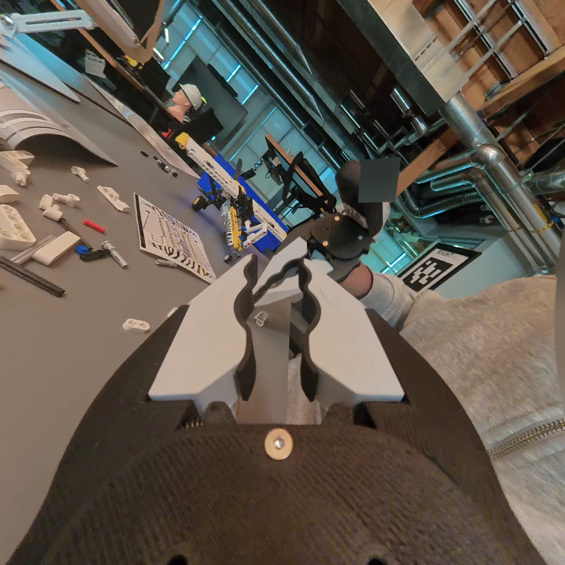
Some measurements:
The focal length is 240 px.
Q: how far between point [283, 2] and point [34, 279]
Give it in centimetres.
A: 569.5
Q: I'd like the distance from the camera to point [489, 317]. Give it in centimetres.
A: 26.9
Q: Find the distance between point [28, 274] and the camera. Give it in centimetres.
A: 12.7
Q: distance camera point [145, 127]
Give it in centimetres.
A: 72.0
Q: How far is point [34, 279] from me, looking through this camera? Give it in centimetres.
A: 12.8
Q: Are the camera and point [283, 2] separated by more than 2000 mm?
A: Yep
